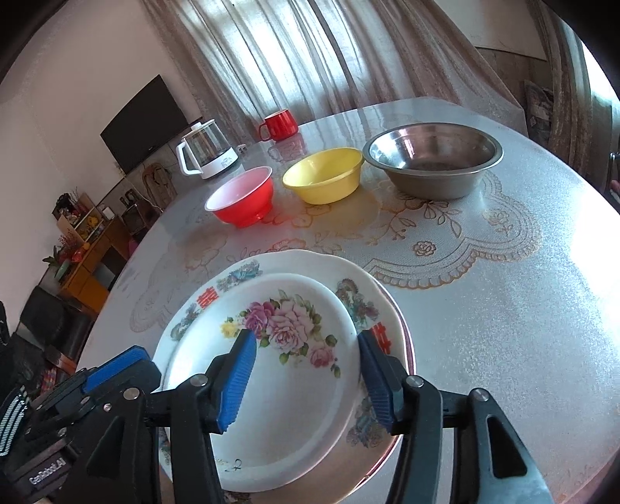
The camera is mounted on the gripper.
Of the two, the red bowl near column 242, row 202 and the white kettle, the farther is the white kettle.
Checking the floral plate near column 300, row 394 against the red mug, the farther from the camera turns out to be the red mug.
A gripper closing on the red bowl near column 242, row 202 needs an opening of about 9 cm.
